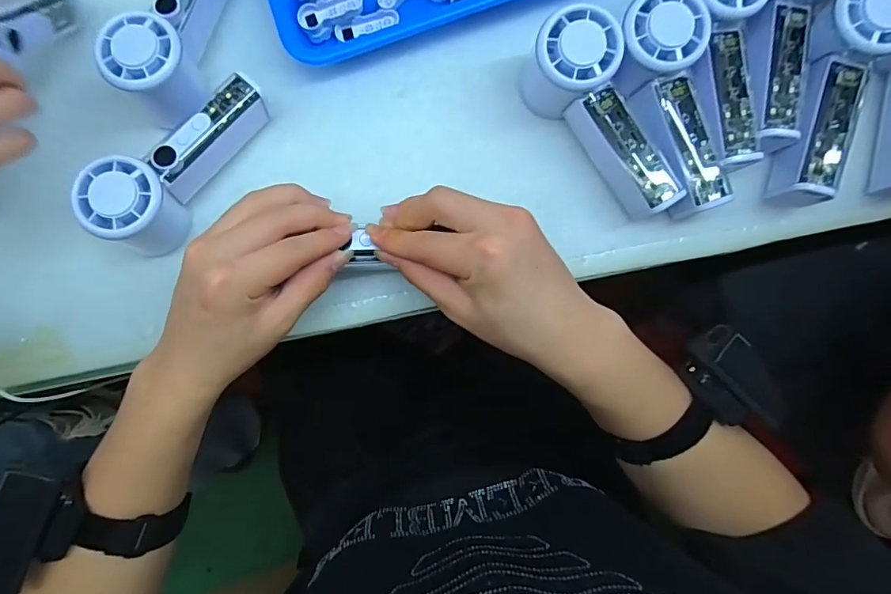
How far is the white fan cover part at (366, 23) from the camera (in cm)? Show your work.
Edges: (334, 34), (398, 14)
True span ≈ 5.4 cm
Apparent span = √((398 - 334)² + (34 - 14)²) = 67 px
Focal length ≈ 450 px
Distance from the camera = focal length · true span / apparent span = 450 · 5.4 / 67 = 36.3 cm
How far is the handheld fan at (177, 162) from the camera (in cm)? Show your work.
Edges: (84, 229), (268, 113)
True span ≈ 15.9 cm
Apparent span = √((268 - 84)² + (229 - 113)²) = 218 px
Distance from the camera = focal length · true span / apparent span = 450 · 15.9 / 218 = 32.8 cm
